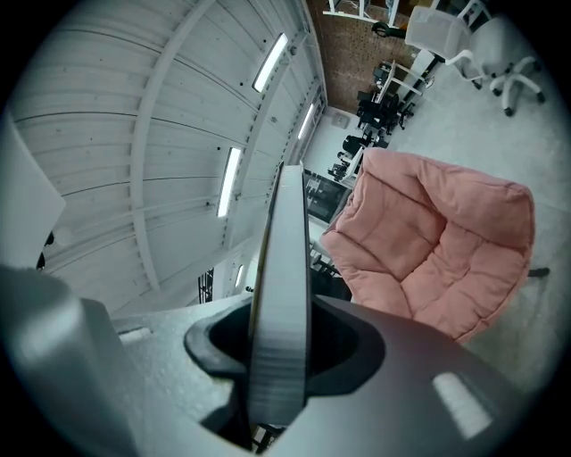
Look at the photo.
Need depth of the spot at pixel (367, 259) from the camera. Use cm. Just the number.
63.2
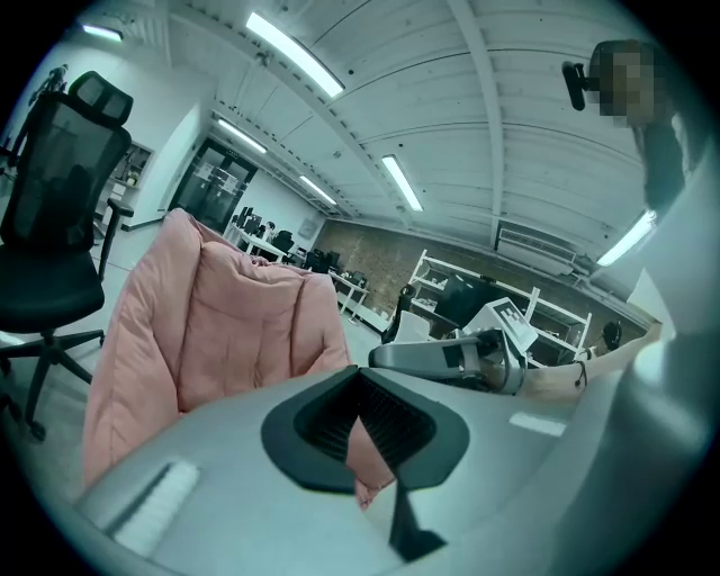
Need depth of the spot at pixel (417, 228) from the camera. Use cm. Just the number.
413.6
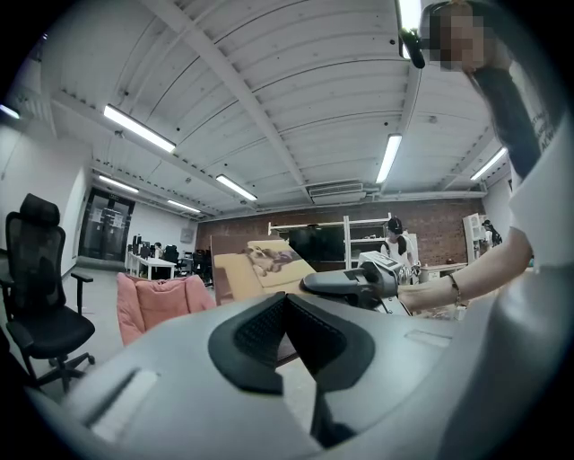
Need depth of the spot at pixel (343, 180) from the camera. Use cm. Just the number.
299.3
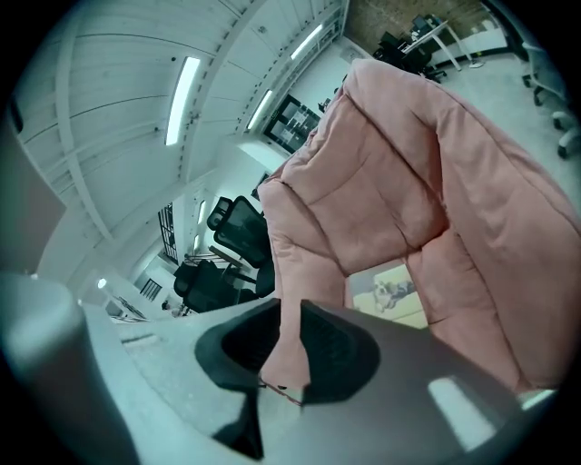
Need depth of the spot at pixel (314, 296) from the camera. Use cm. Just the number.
36.9
